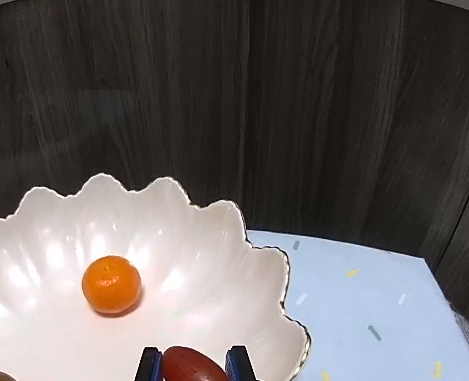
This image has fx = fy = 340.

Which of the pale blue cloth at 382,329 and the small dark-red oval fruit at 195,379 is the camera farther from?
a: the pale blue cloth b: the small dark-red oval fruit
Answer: a: the pale blue cloth
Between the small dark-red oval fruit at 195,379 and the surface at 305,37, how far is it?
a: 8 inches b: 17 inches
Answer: b: 17 inches
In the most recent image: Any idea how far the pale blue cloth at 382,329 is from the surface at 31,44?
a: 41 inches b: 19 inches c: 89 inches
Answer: b: 19 inches
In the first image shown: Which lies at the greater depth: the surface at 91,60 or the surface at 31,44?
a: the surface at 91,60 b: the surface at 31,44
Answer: a: the surface at 91,60
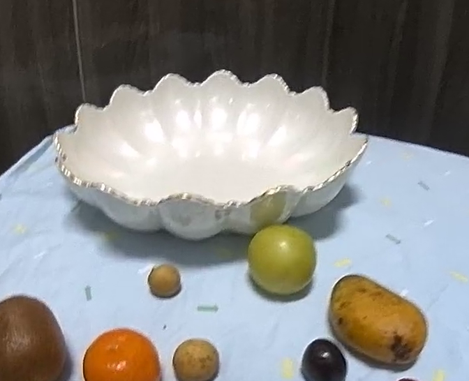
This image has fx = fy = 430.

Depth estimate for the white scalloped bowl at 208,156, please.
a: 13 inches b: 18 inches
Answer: b: 18 inches
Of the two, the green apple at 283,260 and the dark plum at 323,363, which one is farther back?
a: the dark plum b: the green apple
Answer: b: the green apple
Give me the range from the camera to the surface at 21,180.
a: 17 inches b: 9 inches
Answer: a: 17 inches
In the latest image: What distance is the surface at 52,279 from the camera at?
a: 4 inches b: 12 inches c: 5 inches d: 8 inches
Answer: b: 12 inches
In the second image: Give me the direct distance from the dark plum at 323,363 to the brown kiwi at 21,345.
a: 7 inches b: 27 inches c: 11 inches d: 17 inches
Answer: a: 7 inches
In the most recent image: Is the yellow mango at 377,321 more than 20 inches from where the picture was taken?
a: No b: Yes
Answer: a: No
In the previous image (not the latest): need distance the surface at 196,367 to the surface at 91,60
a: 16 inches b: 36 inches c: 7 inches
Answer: a: 16 inches
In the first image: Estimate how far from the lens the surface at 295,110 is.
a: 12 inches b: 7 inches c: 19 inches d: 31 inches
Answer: c: 19 inches
